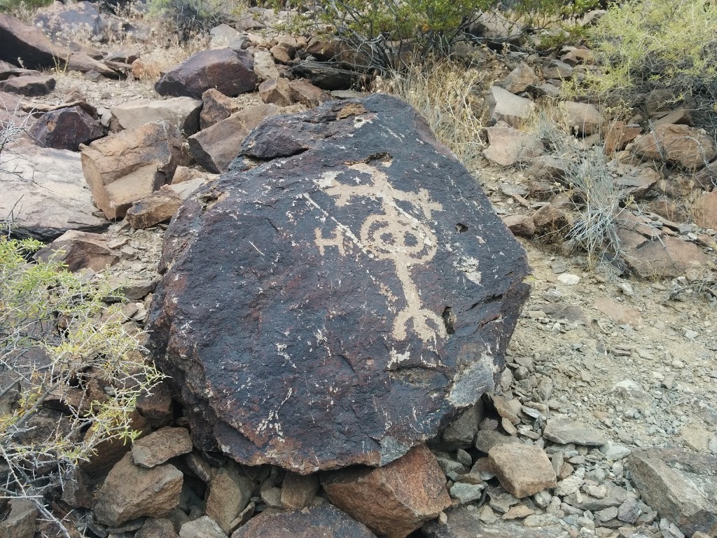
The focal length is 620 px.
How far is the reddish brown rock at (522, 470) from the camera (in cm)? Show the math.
Edge pixels: (492, 471), (555, 471)
True size ≈ 23.8 cm
Size in pixels = 555 - 492 = 63 px
Depth = focal length × true size / size in pixels = 620 × 23.8 / 63 = 234.2 cm
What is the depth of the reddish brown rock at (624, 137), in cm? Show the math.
Edge pixels: (606, 152), (638, 124)
True size ≈ 33.0 cm
Size in pixels = √((638 - 606)² + (152 - 124)²) = 43 px
Depth = focal length × true size / size in pixels = 620 × 33.0 / 43 = 475.8 cm
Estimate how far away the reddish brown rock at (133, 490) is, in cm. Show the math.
Edge pixels: (98, 491), (181, 491)
True size ≈ 29.9 cm
Size in pixels = 181 - 98 = 83 px
Depth = focal length × true size / size in pixels = 620 × 29.9 / 83 = 223.3 cm
